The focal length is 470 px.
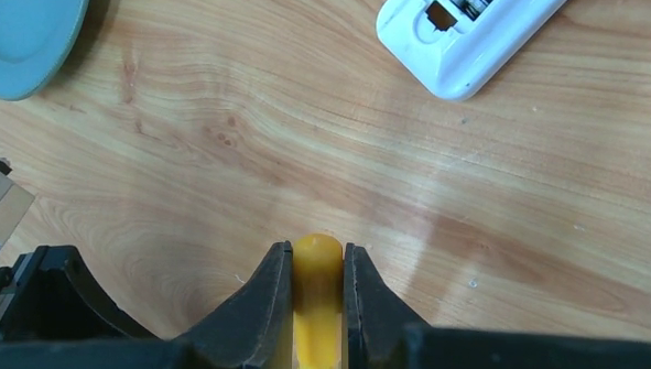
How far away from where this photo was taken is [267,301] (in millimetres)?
97

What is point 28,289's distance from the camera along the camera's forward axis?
201 millimetres

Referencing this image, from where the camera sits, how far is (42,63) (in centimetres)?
31.4

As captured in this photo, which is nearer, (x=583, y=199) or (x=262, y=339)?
(x=262, y=339)

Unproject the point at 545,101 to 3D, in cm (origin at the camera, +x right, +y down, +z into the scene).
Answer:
(7.9, -3.0, 17.2)

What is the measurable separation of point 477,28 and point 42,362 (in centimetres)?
16.3

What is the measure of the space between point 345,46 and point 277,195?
79 mm

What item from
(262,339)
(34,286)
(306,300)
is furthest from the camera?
(34,286)

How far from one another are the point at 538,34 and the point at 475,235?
77 mm

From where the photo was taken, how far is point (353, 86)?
0.699 ft

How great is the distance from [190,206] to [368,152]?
119 mm

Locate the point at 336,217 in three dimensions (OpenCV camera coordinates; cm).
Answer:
(0.5, 1.6, 22.2)

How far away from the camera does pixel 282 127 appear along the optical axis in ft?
0.771

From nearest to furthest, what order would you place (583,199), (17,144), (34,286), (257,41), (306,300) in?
(306,300), (583,199), (34,286), (257,41), (17,144)

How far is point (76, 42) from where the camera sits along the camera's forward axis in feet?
1.054

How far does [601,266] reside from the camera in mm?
166

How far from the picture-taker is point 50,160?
0.352m

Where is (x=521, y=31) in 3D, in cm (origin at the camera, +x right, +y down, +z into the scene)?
(6.6, -5.1, 16.1)

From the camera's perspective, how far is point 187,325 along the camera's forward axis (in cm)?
28.3

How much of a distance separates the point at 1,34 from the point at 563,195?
1.300 ft

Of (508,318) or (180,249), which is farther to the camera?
(180,249)

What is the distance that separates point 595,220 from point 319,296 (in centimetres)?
10.4
